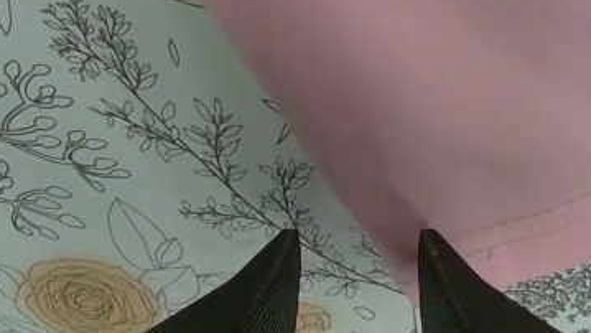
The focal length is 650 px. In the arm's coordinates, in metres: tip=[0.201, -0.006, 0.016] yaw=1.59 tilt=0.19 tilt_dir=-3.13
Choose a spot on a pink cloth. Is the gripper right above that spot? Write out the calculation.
Pink cloth: pixel (557, 5)
Spot straight below the gripper: (357, 216)
Error right in the image ~ 0.037 m
Error up in the image ~ 0.055 m
Image right, in the arm's axes = (cos(yaw), sin(yaw)) = (cos(1.59), sin(1.59)) = (-0.019, 1.000)
Image up, in the arm's axes = (-sin(yaw), cos(yaw)) = (-1.000, -0.019)
Move = error right * image right + error up * image up = 0.037 * (-0.019, 1.000) + 0.055 * (-1.000, -0.019) = (-0.056, 0.036) m
New position = tip + move = (0.201, -0.006) + (-0.056, 0.036) = (0.145, 0.030) m
Length of the move = sqrt((-0.056)**2 + 0.036**2) = 0.067 m
Lined up (within 0.02 m)? 0.067 >= 0.02, so no
